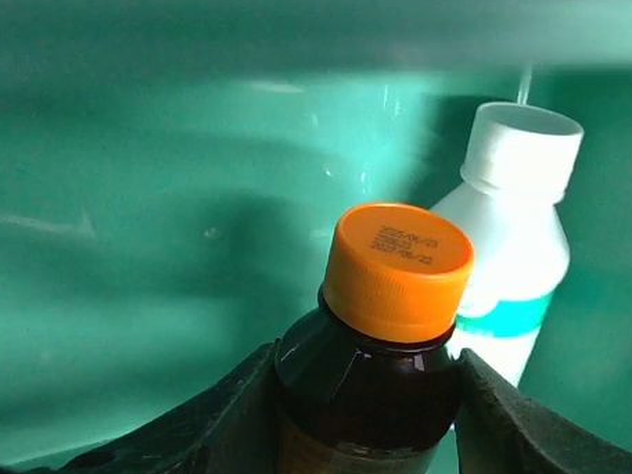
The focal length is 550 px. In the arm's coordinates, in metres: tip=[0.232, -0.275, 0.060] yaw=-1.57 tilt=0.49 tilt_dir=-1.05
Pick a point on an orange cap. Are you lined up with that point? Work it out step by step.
Orange cap: at (399, 268)
Spot straight below the gripper: (368, 357)
Gap right in the image ≈ -0.006 m, ignoring height (the point only appears right of the landing spot because of the viewpoint)
Gap up in the image ≈ 0.049 m
Image right, in the arm's axes = (cos(yaw), sin(yaw)) = (cos(-1.57), sin(-1.57)) = (0.001, -1.000)
Image up, in the arm's axes = (-sin(yaw), cos(yaw)) = (1.000, 0.001)
Move = gap right * image right + gap up * image up = -0.006 * (0.001, -1.000) + 0.049 * (1.000, 0.001) = (0.049, 0.006) m
Target = tip + move = (0.232, -0.275) + (0.049, 0.006) = (0.281, -0.269) m
Length of the move = sqrt(0.049^2 + 0.006^2) = 0.049 m
Lined up (within 0.02 m)? 0.049 >= 0.02, so no
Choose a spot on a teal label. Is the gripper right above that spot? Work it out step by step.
Teal label: at (507, 318)
Spot straight below the gripper: (368, 357)
Gap right in the image ≈ 0.041 m
Gap up in the image ≈ 0.005 m
Image right, in the arm's axes = (cos(yaw), sin(yaw)) = (cos(-1.57), sin(-1.57)) = (0.001, -1.000)
Image up, in the arm's axes = (-sin(yaw), cos(yaw)) = (1.000, 0.001)
Move = gap right * image right + gap up * image up = 0.041 * (0.001, -1.000) + 0.005 * (1.000, 0.001) = (0.005, -0.041) m
Target = tip + move = (0.232, -0.275) + (0.005, -0.041) = (0.237, -0.316) m
Length of the move = sqrt(0.005^2 + (-0.041)^2) = 0.041 m
Lined up (within 0.02 m)? 0.041 >= 0.02, so no
